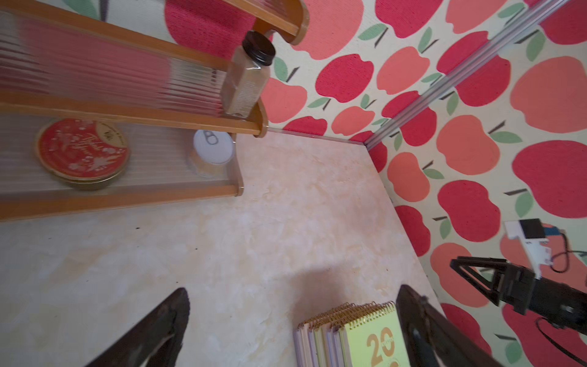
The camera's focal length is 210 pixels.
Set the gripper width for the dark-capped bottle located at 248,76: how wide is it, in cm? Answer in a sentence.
To grasp the dark-capped bottle located at 248,76, the gripper must open about 5.5 cm.
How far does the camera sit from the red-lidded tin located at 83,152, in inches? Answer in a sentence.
The distance from the camera to the red-lidded tin located at 83,152 is 11.3 in.
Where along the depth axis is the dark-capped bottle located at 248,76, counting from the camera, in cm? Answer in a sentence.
In this image, the depth of the dark-capped bottle located at 248,76 is roughly 26.6 cm.
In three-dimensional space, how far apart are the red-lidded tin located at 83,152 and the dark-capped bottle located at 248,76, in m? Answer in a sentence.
Measured in 3D, the distance from the red-lidded tin located at 83,152 to the dark-capped bottle located at 248,76 is 0.254 m.
